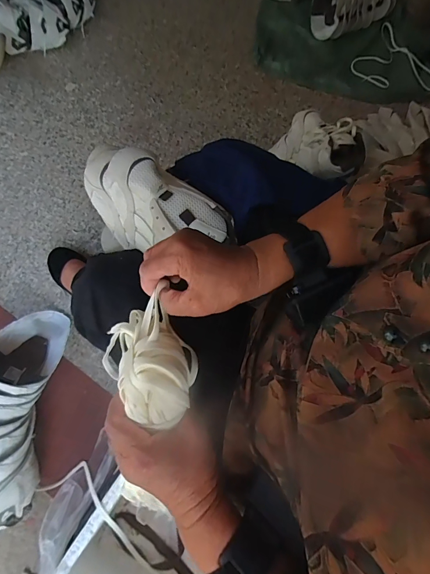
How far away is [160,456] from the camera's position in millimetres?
314

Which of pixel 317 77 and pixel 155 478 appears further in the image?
pixel 317 77

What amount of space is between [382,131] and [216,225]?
28.12 inches

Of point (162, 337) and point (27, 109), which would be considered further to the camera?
point (27, 109)

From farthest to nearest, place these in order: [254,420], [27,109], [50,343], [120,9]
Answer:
[120,9], [27,109], [50,343], [254,420]

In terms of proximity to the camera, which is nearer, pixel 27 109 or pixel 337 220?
pixel 337 220

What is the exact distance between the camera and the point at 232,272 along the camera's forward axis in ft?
0.958

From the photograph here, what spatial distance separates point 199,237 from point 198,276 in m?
0.039

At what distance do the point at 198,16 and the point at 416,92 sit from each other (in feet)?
2.712

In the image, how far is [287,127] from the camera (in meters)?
1.010

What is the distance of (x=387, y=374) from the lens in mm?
237

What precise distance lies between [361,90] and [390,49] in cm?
18.5

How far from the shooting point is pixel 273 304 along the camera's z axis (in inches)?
14.48

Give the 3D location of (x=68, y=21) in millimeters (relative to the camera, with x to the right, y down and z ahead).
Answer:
(-518, -943, 1071)

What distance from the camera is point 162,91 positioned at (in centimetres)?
104.9

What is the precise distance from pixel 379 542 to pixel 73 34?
1.512 m

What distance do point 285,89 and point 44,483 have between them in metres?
1.267

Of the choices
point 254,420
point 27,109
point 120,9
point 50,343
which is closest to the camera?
point 254,420

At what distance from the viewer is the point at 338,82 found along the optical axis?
3.470 ft

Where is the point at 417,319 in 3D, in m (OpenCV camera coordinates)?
(0.132, 0.018, 0.227)

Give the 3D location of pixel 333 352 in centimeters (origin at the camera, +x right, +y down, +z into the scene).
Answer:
(8.9, 4.6, 26.3)

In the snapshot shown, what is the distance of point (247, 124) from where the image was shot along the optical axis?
1006 millimetres

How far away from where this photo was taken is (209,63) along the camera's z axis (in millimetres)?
1091
